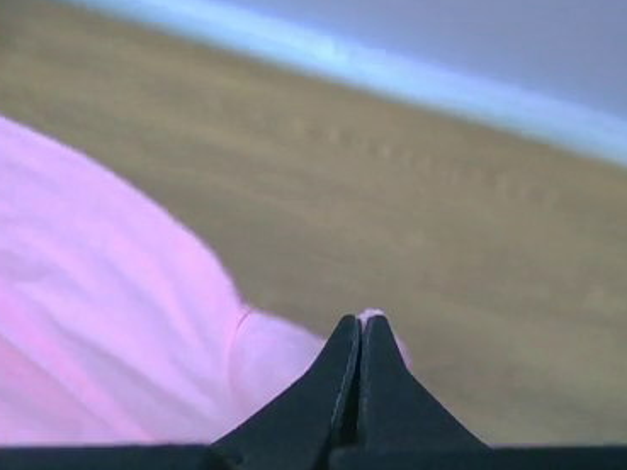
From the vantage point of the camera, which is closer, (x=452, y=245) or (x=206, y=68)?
(x=452, y=245)

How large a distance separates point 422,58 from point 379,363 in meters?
0.573

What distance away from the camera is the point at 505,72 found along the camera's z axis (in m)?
0.607

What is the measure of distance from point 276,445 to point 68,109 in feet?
2.121

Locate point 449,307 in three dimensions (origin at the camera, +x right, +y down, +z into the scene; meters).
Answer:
(0.104, 0.056, 0.505)

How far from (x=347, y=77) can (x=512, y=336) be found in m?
0.291

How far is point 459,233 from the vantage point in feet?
1.752

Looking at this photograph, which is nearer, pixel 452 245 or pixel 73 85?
pixel 452 245

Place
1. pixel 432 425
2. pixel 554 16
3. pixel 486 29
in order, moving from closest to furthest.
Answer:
pixel 432 425, pixel 554 16, pixel 486 29

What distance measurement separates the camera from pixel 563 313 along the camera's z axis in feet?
1.600

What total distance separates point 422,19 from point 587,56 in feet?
0.496

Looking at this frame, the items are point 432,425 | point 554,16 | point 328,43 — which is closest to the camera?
point 432,425

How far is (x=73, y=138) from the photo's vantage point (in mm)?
650

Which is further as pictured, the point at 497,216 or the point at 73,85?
the point at 73,85

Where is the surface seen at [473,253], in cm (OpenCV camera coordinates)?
(12.7, 1.5, 52.4)

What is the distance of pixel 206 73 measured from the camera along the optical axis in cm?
66.2

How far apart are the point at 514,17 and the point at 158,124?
0.332 m

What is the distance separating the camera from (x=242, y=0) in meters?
0.709

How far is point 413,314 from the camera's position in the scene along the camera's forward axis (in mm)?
508

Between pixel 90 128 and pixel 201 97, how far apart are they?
106 mm

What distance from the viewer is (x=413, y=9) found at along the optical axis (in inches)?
23.65

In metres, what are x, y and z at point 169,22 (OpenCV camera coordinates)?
(-0.146, -0.217, 0.709)

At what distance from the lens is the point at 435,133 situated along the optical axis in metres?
0.585
